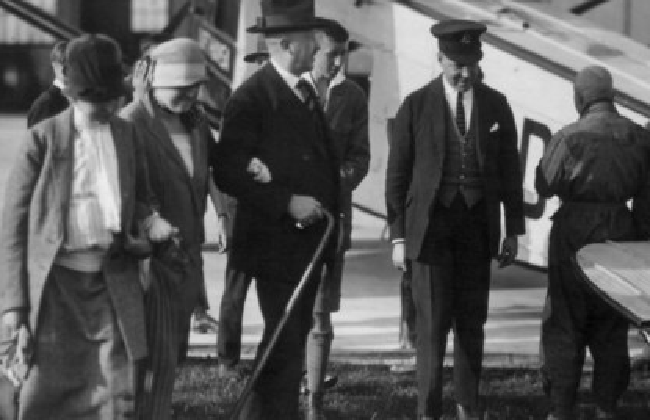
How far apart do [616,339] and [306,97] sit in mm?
2058

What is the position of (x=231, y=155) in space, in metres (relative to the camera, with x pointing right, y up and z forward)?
(-0.35, 0.20, 5.15)

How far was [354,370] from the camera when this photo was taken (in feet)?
24.4

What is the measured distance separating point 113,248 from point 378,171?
5.12 m

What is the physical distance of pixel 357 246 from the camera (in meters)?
12.6

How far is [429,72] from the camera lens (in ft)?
30.0

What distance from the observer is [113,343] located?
4620mm

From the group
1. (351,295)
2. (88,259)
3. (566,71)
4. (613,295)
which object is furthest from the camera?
(351,295)

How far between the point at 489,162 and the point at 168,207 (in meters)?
1.70

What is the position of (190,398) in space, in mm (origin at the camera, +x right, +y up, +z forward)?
(-644, -902, 6576)

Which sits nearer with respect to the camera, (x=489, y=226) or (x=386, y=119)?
(x=489, y=226)

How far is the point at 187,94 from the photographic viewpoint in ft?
17.0

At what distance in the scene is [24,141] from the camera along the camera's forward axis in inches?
178

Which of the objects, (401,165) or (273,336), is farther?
(401,165)

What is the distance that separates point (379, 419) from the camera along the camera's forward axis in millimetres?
6351

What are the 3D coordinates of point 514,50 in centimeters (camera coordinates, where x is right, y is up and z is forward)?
(118, 99, 860)

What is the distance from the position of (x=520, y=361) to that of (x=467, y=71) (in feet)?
7.73

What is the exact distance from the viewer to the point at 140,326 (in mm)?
4678

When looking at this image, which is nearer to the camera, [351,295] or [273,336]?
[273,336]

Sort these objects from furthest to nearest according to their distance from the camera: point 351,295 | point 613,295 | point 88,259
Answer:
1. point 351,295
2. point 613,295
3. point 88,259

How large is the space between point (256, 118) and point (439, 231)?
1293mm

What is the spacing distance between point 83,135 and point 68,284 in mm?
499

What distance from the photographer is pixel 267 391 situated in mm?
5201
